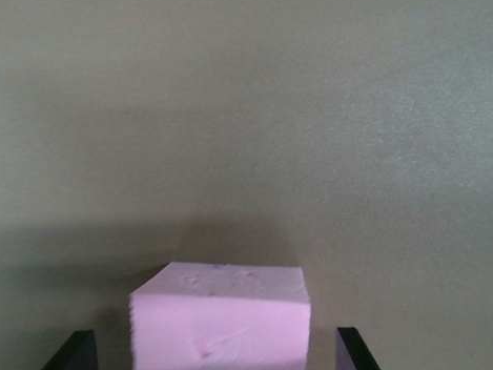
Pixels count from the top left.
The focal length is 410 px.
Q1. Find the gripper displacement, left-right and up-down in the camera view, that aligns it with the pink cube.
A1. That's 0.3 cm to the right and 1.6 cm up.

